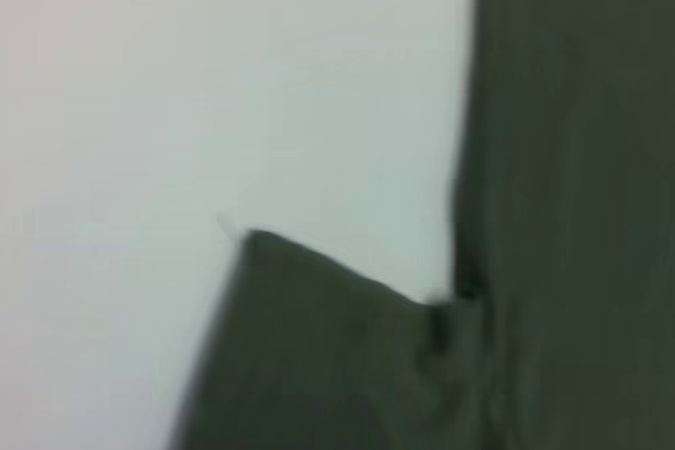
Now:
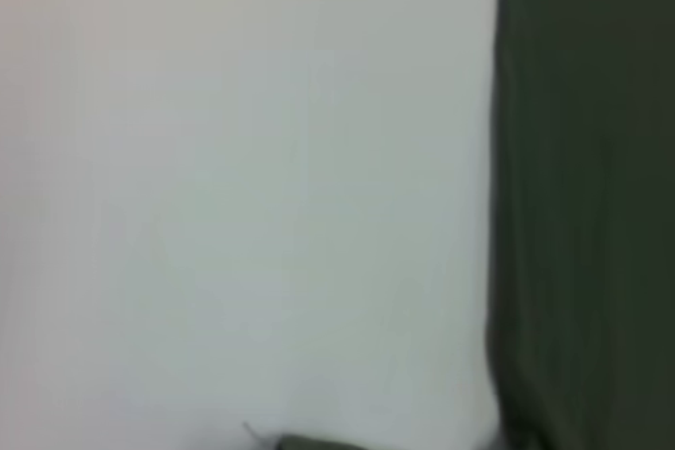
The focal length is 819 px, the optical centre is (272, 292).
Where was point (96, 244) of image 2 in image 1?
[109, 3]
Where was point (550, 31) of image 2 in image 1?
out of view
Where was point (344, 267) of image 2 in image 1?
[340, 97]
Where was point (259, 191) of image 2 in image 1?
[271, 2]
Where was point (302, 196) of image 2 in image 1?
[311, 18]
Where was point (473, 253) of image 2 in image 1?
[457, 119]
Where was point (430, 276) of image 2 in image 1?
[416, 128]
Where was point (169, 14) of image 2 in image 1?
out of view
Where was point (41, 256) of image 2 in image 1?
out of view
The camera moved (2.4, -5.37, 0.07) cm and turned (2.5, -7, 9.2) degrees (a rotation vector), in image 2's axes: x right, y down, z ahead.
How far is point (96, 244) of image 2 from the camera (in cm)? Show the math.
In image 1: (109, 3)
Lens distortion: small
Without the rotation = (109, 3) rotated by (-2.5, 7, -9.2) degrees = (173, 68)
Parallax in y = 68 - 244 = -176 px
Pixels from centre = 68 - 292 = -224 px
Depth = (focal length * move down - pixels from centre * move ahead) / parallax = (819 * (-5.37) - (-224) * 0.07) / (-176) = (-4398.03 - (-15.68)) / (-176) = -4382.35 / (-176) = 24.9 cm
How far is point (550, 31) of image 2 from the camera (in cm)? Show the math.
In image 1: out of view, so can't triangulate
Depth: about 38.7 cm
